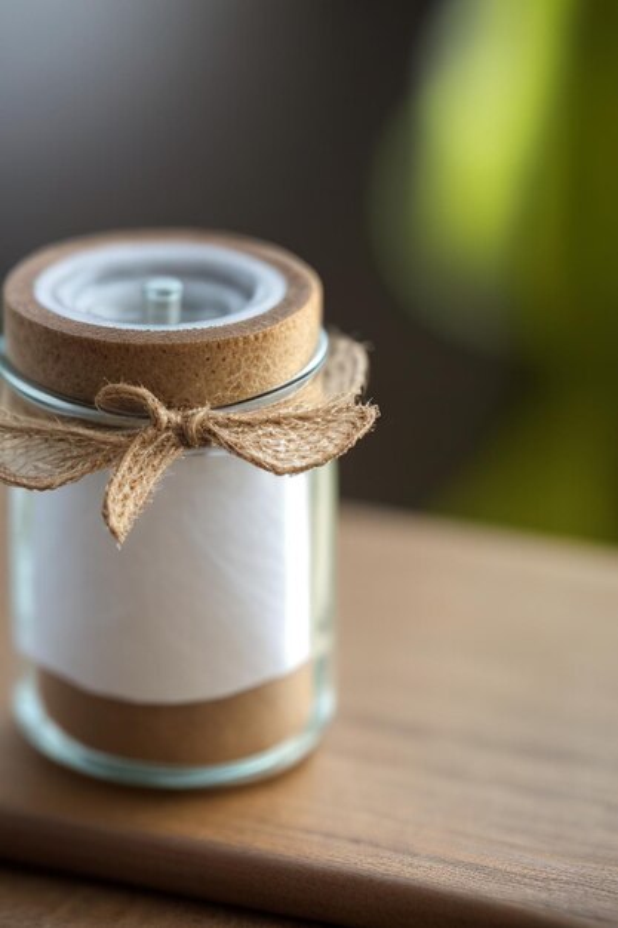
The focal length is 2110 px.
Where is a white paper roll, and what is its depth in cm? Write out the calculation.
Position in the image: (169, 584)
Edge pixels: (15, 608), (309, 567)
Apparent size = √((309 − 15)² + (608 − 567)²) = 297 px
Actual size ≈ 5.6 cm
Depth = focal length × actual size / apparent size = 2110 × 5.6 / 297 = 39.8 cm
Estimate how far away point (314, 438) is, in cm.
37.9
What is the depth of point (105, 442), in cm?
37.5
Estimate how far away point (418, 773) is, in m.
0.424
